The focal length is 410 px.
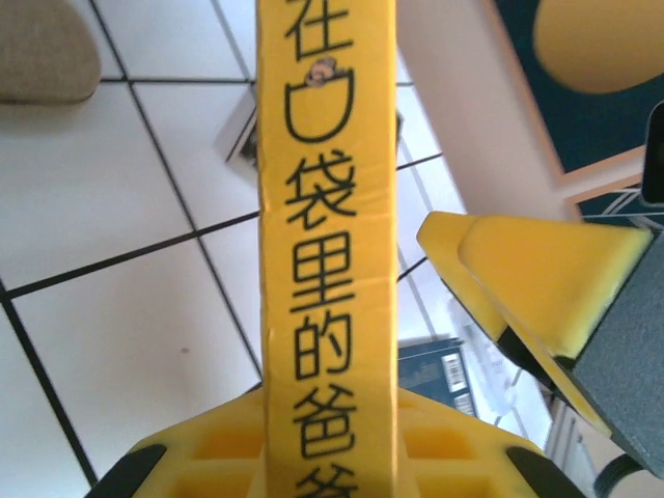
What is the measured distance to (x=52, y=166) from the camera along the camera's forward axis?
200mm

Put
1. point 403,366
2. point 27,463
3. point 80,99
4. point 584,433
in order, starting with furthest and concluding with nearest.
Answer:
point 584,433, point 403,366, point 80,99, point 27,463

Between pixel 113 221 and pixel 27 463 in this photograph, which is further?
pixel 113 221

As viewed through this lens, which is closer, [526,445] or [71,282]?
[526,445]

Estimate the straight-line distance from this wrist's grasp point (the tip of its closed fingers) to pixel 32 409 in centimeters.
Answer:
15.0

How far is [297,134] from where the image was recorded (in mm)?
43

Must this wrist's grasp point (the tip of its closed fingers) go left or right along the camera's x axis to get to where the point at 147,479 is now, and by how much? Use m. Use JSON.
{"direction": "left", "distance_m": 0.027}

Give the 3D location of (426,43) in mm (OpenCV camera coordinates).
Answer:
(140, -301, 589)

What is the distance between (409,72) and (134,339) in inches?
21.94

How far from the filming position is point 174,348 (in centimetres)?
21.9

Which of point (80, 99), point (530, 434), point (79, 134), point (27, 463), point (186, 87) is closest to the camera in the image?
point (27, 463)

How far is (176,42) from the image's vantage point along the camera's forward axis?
0.277 m

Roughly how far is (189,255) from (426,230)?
14.0cm

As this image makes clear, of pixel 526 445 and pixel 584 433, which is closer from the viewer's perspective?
pixel 526 445

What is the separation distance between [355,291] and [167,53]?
0.285 meters

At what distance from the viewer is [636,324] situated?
9.0cm

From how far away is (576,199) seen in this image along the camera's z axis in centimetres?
53.7

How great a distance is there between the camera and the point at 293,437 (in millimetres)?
45

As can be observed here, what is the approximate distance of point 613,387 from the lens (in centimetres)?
9.2

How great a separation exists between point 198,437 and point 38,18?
0.208 meters

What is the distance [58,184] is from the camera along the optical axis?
0.200 metres

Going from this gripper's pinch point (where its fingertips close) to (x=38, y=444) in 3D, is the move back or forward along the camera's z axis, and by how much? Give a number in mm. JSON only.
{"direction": "forward", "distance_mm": 74}

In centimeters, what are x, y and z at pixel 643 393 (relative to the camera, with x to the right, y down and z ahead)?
(7.0, 3.2, 9.1)

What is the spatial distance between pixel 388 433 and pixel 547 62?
60.1 centimetres

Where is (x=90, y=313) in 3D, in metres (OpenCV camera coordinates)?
(-0.114, 0.030, 0.195)

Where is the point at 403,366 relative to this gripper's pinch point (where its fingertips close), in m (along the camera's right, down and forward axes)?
(0.061, 0.064, 0.255)

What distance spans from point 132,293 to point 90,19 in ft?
0.535
